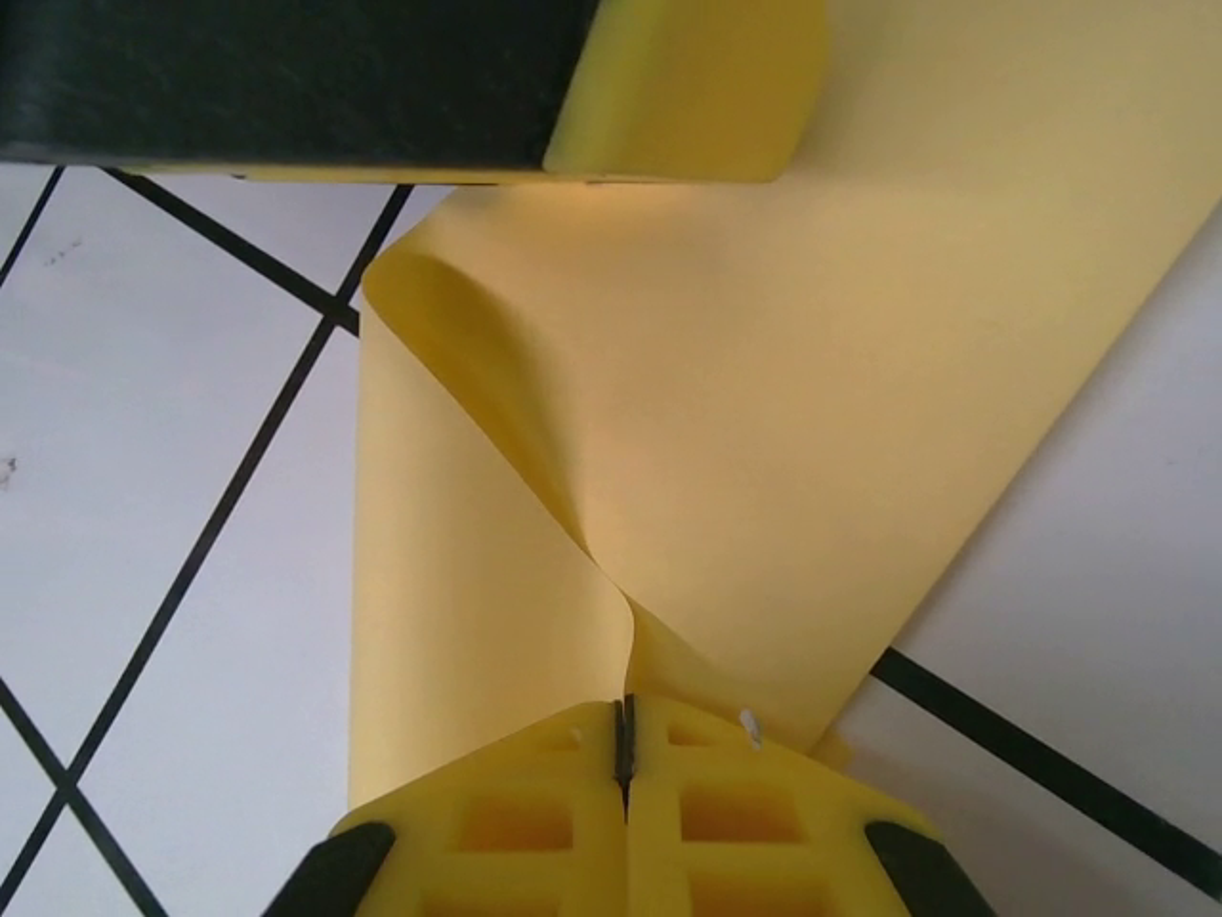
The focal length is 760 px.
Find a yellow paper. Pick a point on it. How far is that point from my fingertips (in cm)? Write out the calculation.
Where the fingertips would meet: at (627, 745), depth ≈ 9.3 cm
Yellow paper: at (760, 396), depth ≈ 9.6 cm
Ahead = object depth − fingertip depth = 9.6 − 9.3 = 0.3 cm
Right of the fingertips ≈ 1.7 cm
Down from the fingertips ≈ -4.3 cm
Total distance = √(ahead² + right² + down²) = √(0.3² + 1.7² + (-4.3)²) = 4.6 cm
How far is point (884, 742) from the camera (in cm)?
8.6
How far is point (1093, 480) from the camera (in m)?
0.08
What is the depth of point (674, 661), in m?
0.10
